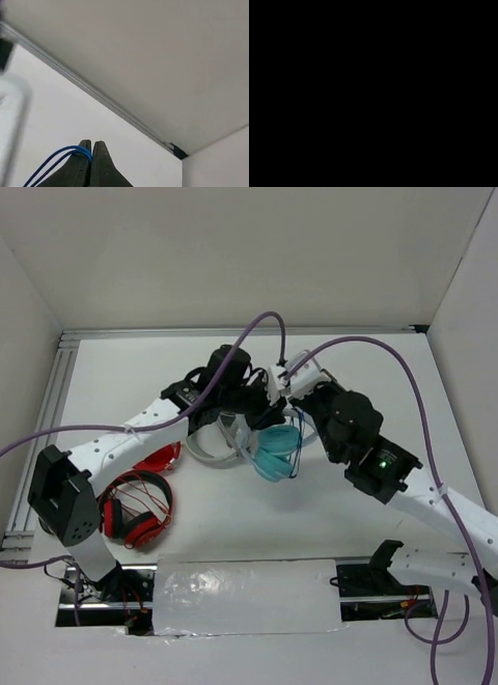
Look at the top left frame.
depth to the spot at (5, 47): 3.5 inches
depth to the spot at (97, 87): 29.9 inches
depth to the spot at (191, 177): 31.2 inches
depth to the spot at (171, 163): 31.1 inches
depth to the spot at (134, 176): 26.3 inches
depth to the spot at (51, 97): 24.7 inches
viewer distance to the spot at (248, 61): 25.2 inches
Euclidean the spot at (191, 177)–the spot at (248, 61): 13.3 inches
